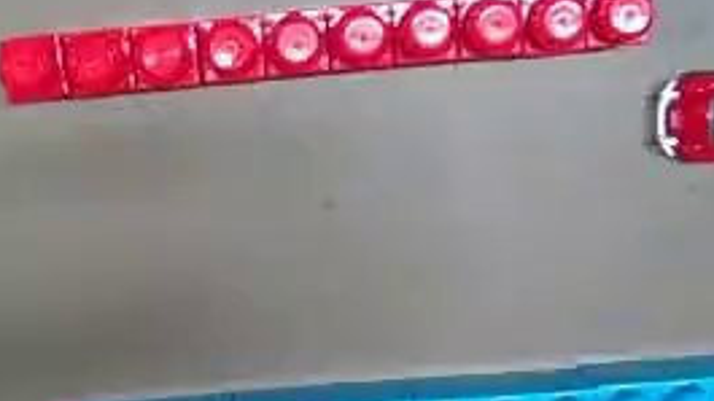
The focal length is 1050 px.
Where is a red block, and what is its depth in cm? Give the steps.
Pixel: (30, 71)
Opposite edges: (24, 36), (35, 100)
Apparent size = √((35 − 24)² + (100 − 36)²) = 65 px
True size ≈ 3.0 cm
Distance from the camera = focal length × true size / apparent size = 1050 × 3.0 / 65 = 48.5 cm
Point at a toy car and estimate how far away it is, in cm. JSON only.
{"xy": [712, 114], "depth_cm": 51.9}
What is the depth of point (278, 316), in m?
0.562
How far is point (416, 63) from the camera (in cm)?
51.9
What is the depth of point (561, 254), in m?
0.558
